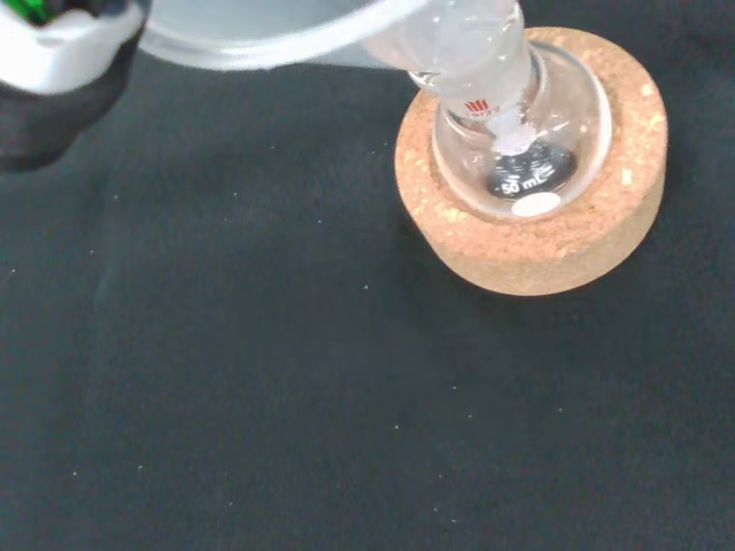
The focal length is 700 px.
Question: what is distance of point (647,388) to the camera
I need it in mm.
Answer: 197 mm

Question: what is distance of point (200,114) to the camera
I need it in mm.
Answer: 292 mm

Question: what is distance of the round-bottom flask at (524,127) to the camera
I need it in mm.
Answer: 184 mm

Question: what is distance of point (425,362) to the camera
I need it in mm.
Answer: 221 mm

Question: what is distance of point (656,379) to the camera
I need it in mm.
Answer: 197 mm

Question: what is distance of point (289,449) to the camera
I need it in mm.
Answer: 226 mm

